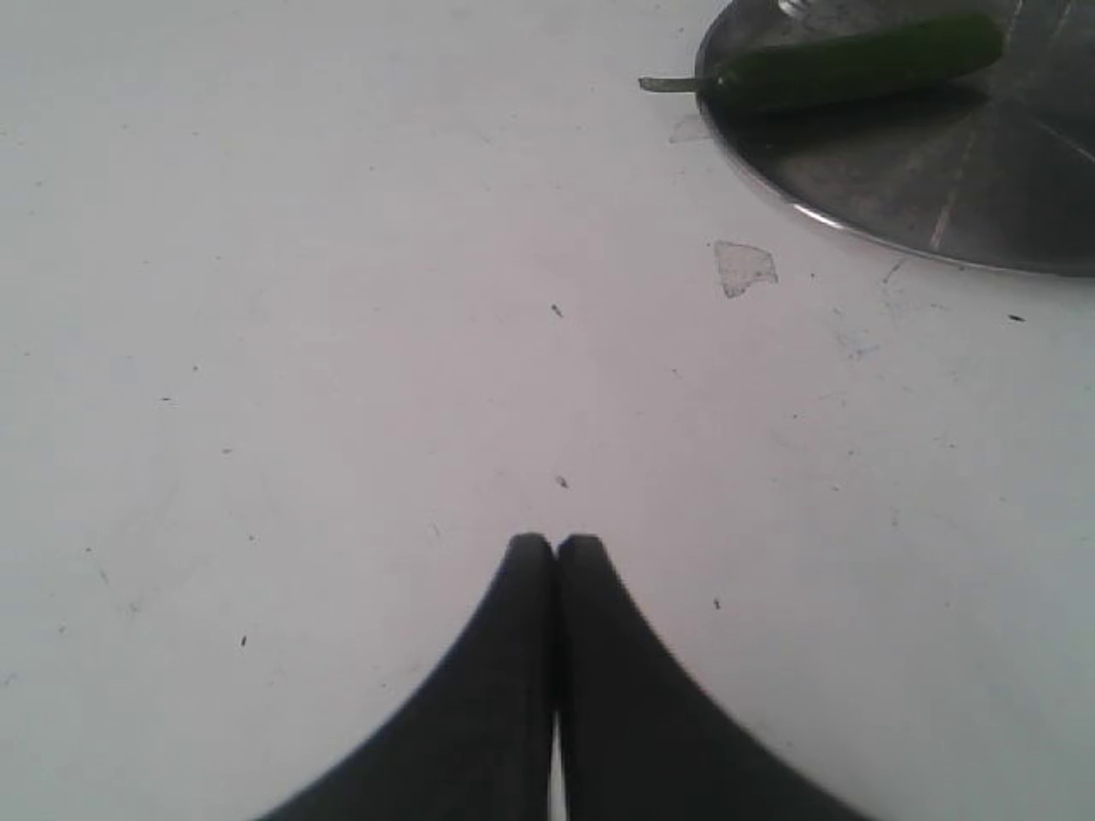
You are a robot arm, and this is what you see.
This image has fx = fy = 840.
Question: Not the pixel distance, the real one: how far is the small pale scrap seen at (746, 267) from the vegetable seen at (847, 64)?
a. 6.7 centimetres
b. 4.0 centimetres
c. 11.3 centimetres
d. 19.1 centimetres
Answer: c

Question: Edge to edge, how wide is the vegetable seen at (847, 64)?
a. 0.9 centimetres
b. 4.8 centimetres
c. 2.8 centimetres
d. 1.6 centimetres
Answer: c

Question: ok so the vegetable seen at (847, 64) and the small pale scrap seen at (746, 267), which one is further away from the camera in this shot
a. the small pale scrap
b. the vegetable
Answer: b

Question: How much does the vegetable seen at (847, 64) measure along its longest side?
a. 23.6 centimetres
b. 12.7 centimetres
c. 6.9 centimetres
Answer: b

